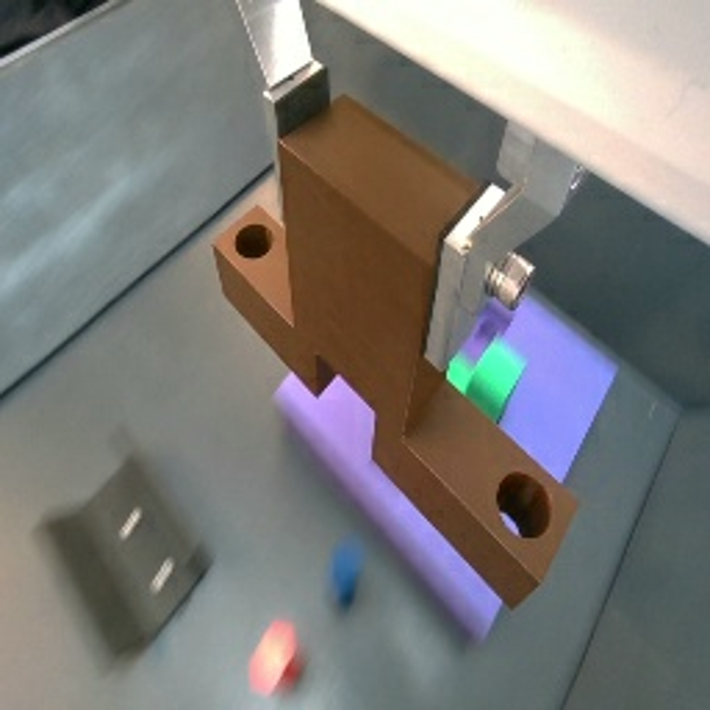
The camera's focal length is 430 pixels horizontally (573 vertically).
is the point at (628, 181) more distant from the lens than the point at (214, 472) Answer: no
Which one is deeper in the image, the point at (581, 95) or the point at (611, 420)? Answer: the point at (611, 420)
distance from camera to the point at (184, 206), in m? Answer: approx. 0.546 meters
